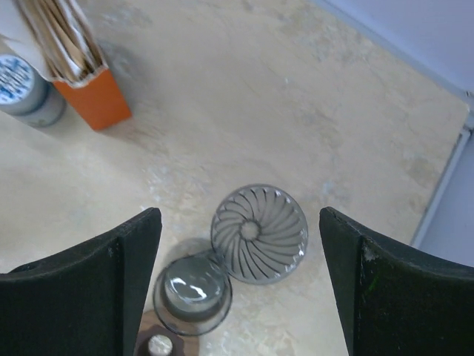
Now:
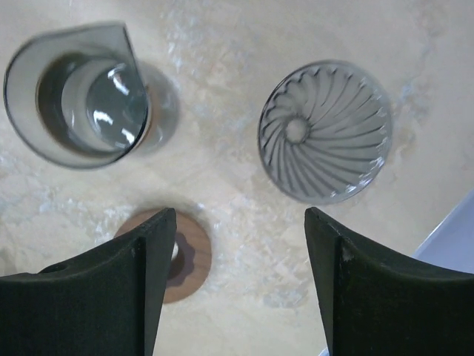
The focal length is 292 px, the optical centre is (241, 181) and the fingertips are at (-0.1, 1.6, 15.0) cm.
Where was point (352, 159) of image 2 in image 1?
[287, 245]
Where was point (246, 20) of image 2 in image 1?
[200, 162]
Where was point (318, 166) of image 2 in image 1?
[266, 255]
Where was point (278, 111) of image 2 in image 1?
[230, 215]
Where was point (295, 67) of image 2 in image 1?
[240, 185]
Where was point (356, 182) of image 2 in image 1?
[291, 263]
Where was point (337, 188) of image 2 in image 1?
[279, 270]
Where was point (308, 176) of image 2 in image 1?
[261, 264]
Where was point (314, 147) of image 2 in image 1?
[263, 241]
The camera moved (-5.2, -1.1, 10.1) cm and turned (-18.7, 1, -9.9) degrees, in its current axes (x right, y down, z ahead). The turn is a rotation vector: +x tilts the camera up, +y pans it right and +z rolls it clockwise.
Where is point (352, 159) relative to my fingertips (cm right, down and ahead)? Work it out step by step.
Same point in image 1: (287, 245)
Lens distortion: small
With the camera's turn undone = (287, 245) rotated by (18.7, -1, 9.9) degrees = (278, 155)
Disparity in x = 278 - 352 = -74 px
Pixels from centre = 278 - 241 = 37 px
Depth = (focal length * move right - pixels from centre * move ahead) / disparity = (292 * (-5.2) - 37 * 10.1) / (-74) = (-1518.4 - 373.7) / (-74) = -1892.1 / (-74) = 25.6 cm
Right of the camera = (x - centre x) * depth / focal length = (352 - 241) * 25.6 / 292 = 9.7 cm
Down from the camera = (y - centre y) * depth / focal length = (159 - 181) * 25.6 / 292 = -1.9 cm
Offset = (right, down, depth) - fingertips = (9.7, -1.9, 25.6) - (-0.1, 1.6, 15.0) = (9.8, -3.5, 10.6) cm
If I closed now, would that point be between the fingertips? no
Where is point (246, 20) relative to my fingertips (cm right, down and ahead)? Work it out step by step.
Same point in image 1: (200, 162)
Lens distortion: small
With the camera's turn undone = (200, 162) rotated by (18.7, -1, 9.9) degrees = (204, 53)
Disparity in x = 204 - 246 = -42 px
Pixels from centre = 204 - 241 = -37 px
Depth = (focal length * move right - pixels from centre * move ahead) / disparity = (292 * (-5.2) - (-37) * 10.1) / (-42) = (-1518.4 - (-373.7)) / (-42) = -1144.7 / (-42) = 27.3 cm
Right of the camera ~ 0.4 cm
Down from the camera ~ -15.2 cm
Offset = (right, down, depth) - fingertips = (0.4, -15.2, 27.3) - (-0.1, 1.6, 15.0) = (0.5, -16.8, 12.3) cm
If I closed now, would that point be between the fingertips? no
